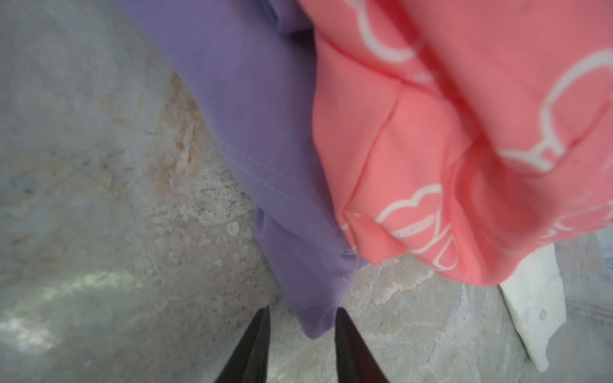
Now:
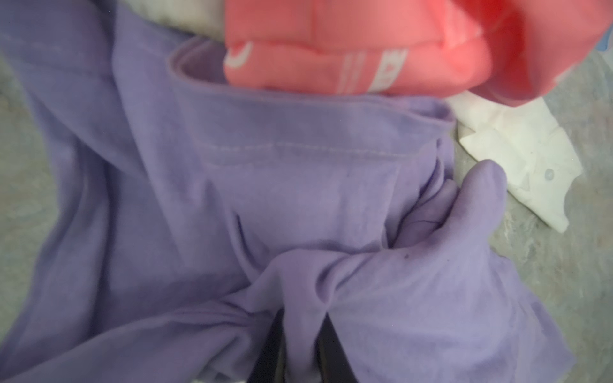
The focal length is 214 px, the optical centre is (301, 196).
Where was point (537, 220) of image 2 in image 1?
[526, 356]
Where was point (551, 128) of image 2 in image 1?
[552, 272]
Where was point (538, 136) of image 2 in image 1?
[543, 278]
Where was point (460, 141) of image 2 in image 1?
hidden
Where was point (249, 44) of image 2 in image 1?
moved
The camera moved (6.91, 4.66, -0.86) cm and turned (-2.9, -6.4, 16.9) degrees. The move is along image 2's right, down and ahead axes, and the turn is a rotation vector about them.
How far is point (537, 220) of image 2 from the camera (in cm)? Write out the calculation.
Same point in image 1: (526, 356)
Lens distortion: small, but non-square pixels can throw off triangulation
Estimated depth ≈ 22.7 cm
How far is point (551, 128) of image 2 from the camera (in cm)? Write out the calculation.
Same point in image 1: (552, 272)
Lens distortion: small
Without the rotation = (552, 272) rotated by (2.9, 6.4, -16.9) degrees = (627, 180)
Disparity in x = 627 - 551 = 76 px
Pixels from centre = 627 - 301 = 326 px
Depth = (focal length × move right - pixels from centre × move ahead) / disparity = (214 × 6.91 - 326 × (-0.86)) / 76 = (1478.74 - (-280.36)) / 76 = 1759.1 / 76 = 23.1 cm
